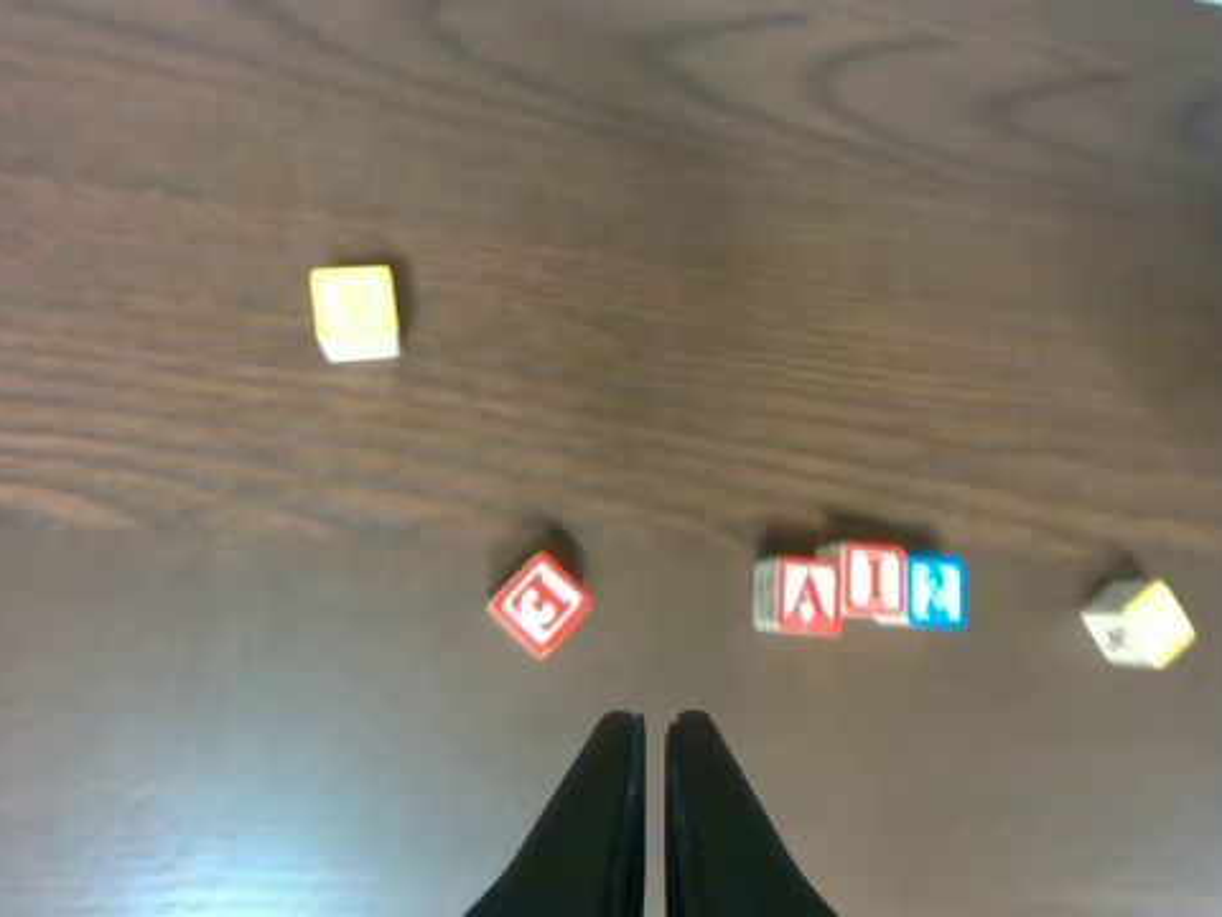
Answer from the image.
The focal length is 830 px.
answer left or right: which way must the red-faced block at pixel (874,571) move to be horizontally centred in the image?
Answer: left
With an aperture of 1.5cm, is the gripper wide enough for the red-edged block at pixel (538,607)? True or false?
Answer: false
Which side of the image would the red-faced block at pixel (874,571) move toward on its way to the red-edged block at pixel (538,607), the left or the right?
Answer: left
